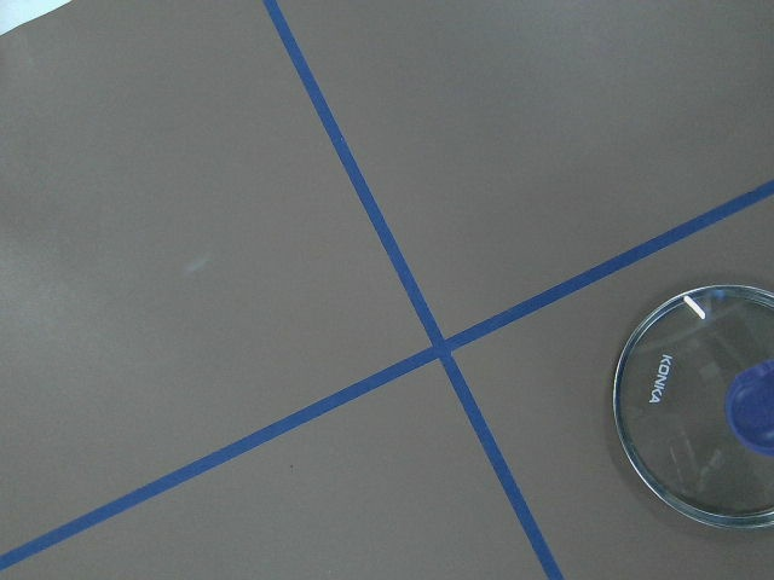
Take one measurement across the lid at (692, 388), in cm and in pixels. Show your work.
Physical span ≈ 16.5 cm
Opposite edges: (692, 289), (692, 518)
Span in the image = 518 − 289 = 229 px
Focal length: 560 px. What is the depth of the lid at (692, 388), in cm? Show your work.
Depth = focal length × physical span ÷ span in the image = 560 × 16.5 ÷ 229 = 40.3 cm
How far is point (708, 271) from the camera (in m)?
0.420
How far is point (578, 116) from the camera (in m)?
0.440
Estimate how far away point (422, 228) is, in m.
0.434
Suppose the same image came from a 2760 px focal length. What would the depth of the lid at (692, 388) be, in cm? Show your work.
Depth = focal length × physical span ÷ span in the image = 2760 × 16.5 ÷ 229 = 198.9 cm
